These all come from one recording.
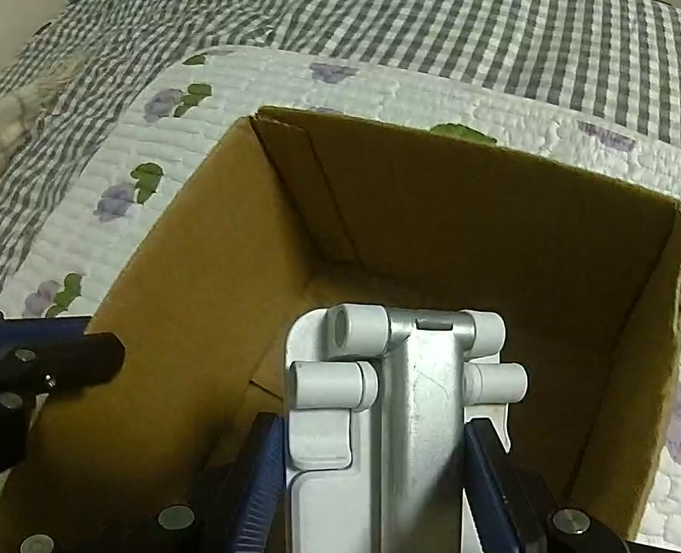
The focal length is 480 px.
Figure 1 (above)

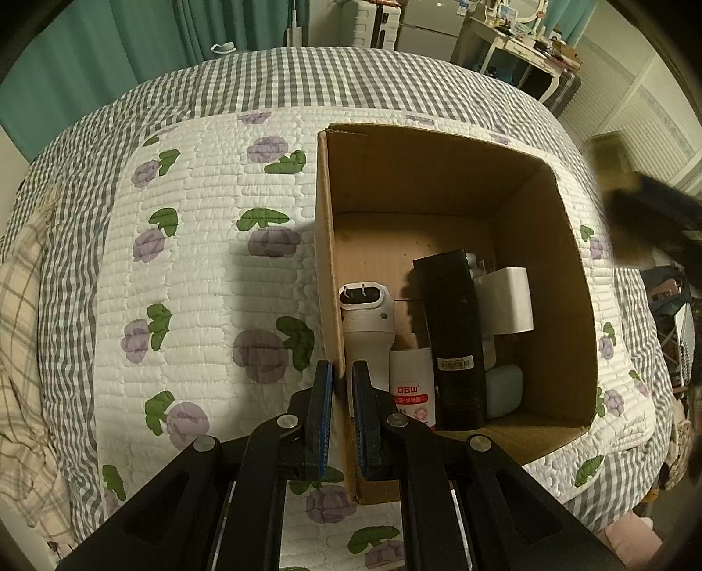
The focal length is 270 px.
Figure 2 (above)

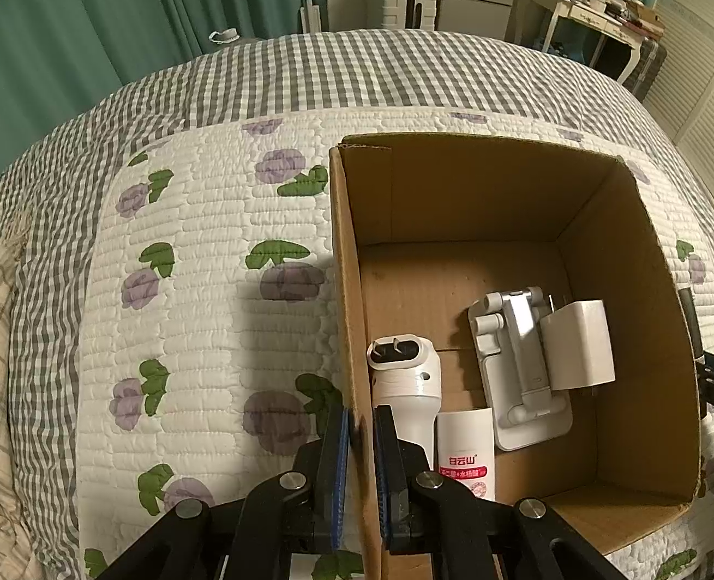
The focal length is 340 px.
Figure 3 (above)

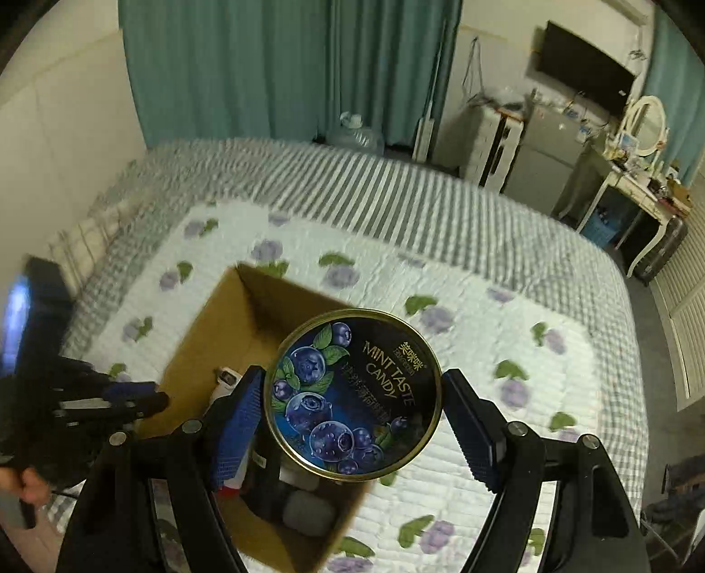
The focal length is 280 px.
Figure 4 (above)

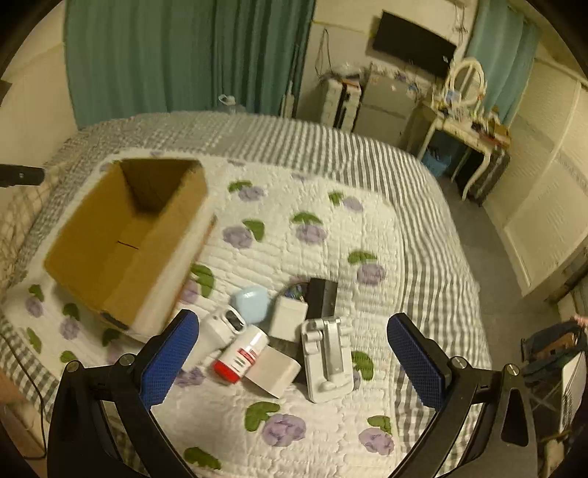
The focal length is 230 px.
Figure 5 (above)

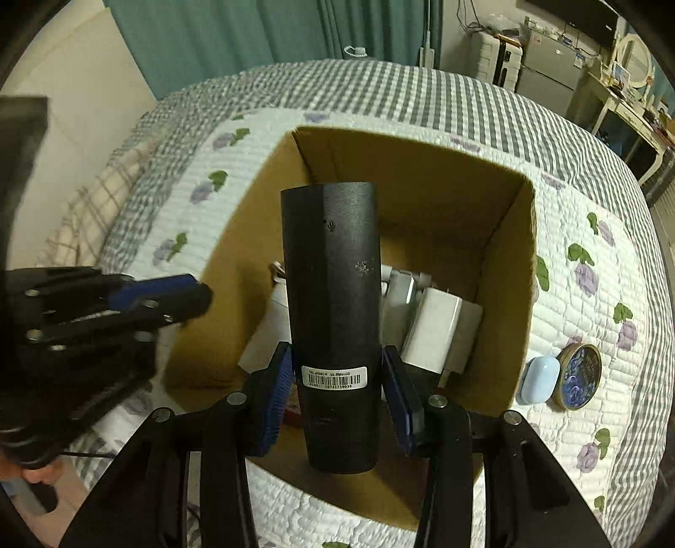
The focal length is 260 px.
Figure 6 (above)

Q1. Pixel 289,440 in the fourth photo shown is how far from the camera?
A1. 3.8 inches

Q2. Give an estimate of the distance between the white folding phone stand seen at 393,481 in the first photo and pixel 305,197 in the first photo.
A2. 6.1 inches

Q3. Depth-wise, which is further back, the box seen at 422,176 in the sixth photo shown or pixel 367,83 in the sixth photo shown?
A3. pixel 367,83 in the sixth photo shown

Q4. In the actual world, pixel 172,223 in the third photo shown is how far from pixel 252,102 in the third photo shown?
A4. 8.1 inches

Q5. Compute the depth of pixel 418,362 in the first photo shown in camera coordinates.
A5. 4.4 inches

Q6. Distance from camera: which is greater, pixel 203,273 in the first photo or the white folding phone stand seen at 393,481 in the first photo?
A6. pixel 203,273 in the first photo

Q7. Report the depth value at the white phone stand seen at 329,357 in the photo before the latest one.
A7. 9.8 inches

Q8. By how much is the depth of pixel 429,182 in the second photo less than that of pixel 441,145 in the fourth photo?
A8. 54.8 inches

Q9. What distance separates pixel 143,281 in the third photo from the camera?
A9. 9.8 inches

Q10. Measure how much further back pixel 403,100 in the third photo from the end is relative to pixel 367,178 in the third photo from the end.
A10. 37.3 inches

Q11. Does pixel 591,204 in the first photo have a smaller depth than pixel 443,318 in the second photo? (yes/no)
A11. yes

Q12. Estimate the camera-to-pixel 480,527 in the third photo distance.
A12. 2.2 inches

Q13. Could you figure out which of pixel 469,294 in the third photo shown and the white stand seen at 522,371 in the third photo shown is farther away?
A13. pixel 469,294 in the third photo shown

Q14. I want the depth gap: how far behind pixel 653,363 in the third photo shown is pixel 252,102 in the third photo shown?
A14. 9.1 inches

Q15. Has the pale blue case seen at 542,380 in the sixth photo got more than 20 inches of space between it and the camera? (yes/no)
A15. no

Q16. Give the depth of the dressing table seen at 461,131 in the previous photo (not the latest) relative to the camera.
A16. 45.4 inches

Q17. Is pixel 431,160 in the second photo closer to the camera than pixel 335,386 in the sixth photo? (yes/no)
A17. no

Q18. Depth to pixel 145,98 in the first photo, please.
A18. 15.9 inches

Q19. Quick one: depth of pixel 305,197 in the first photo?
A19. 9.1 inches

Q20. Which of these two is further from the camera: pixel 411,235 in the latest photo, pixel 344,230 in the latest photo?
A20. pixel 411,235 in the latest photo

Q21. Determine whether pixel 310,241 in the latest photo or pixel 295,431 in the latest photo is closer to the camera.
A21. pixel 310,241 in the latest photo

